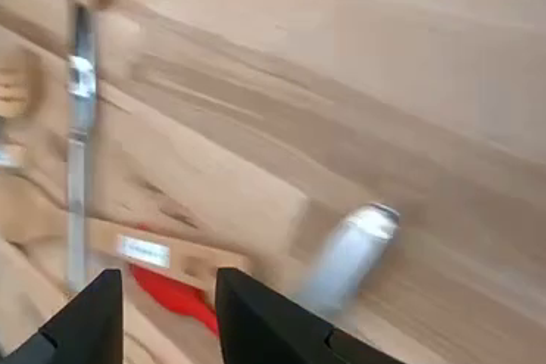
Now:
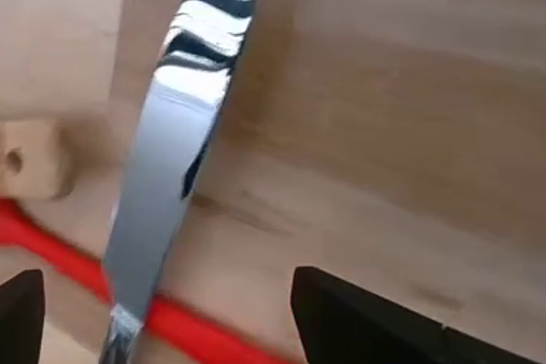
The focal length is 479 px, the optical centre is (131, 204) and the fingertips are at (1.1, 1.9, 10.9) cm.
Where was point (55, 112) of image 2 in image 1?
[250, 253]
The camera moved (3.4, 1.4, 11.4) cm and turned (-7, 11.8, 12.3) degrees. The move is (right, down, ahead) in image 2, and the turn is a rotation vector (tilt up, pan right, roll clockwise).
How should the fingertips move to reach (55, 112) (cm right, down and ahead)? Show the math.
Match in image 1: (250, 253)
Lens distortion: small
Corrected for the turn = (250, 253) rotated by (7, -11.8, -12.3) degrees = (151, 179)
Disparity in x = 151 − 55 = 96 px
Pixels from centre = 151 − 131 = 20 px
Depth = (focal length × move right − pixels from centre × move ahead) / disparity = (479 × 3.4 − 20 × 11.4) / 96 = (1628.6 − 228) / 96 = 1400.6 / 96 = 14.6 cm
Right of the camera = (x − centre x) × depth / focal length = (55 − 131) × 14.6 / 479 = -2.3 cm
Down from the camera = (y − centre y) × depth / focal length = (112 − 204) × 14.6 / 479 = -2.8 cm
Offset = (right, down, depth) − fingertips = (-2.3, -2.8, 14.6) − (1.1, 1.9, 10.9) = (-3.4, -4.7, 3.7) cm
Between the fingers? no
